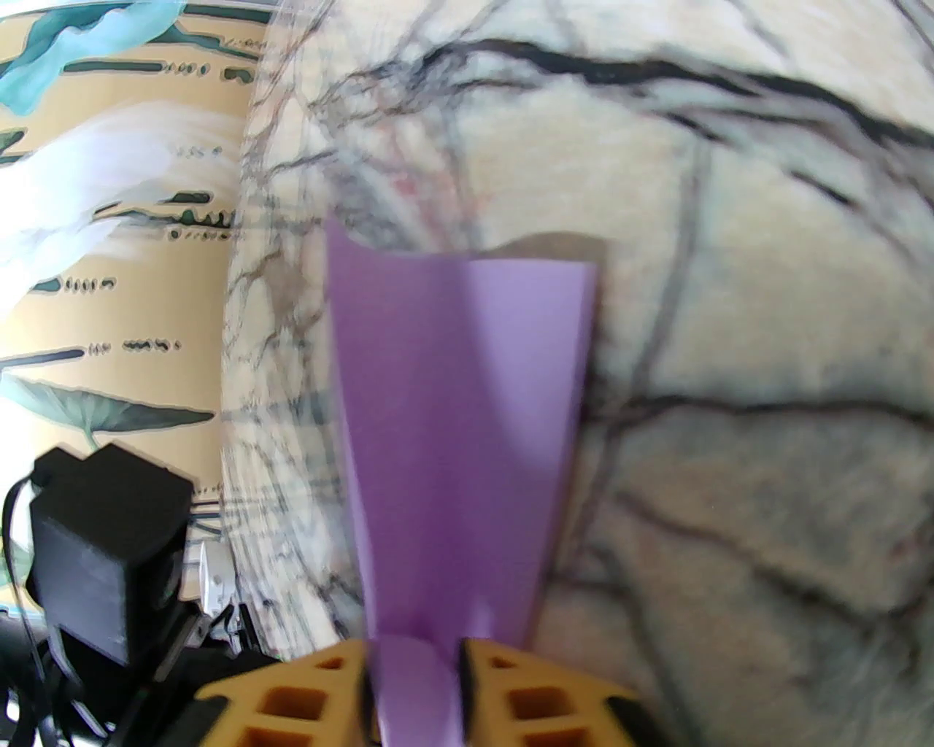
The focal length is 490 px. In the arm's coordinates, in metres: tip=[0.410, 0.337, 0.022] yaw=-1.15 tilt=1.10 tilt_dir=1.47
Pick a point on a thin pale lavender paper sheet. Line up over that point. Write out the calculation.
Thin pale lavender paper sheet: pixel (458, 356)
Spot straight below the gripper: (490, 604)
Gap right in the image ~ -0.012 m
Gap up in the image ~ 0.054 m
Image right, in the arm's axes = (cos(yaw), sin(yaw)) = (cos(-1.15), sin(-1.15)) = (0.408, -0.913)
Image up, in the arm's axes = (-sin(yaw), cos(yaw)) = (0.913, 0.408)
Move = gap right * image right + gap up * image up = -0.012 * (0.408, -0.913) + 0.054 * (0.913, 0.408) = (0.044, 0.033) m
New position = tip + move = (0.410, 0.337) + (0.044, 0.033) = (0.454, 0.370) m
Distance to move = sqrt(0.044**2 + 0.033**2) = 0.055 m
Lined up before moving (within 0.02 m)? 0.055 >= 0.02, so no
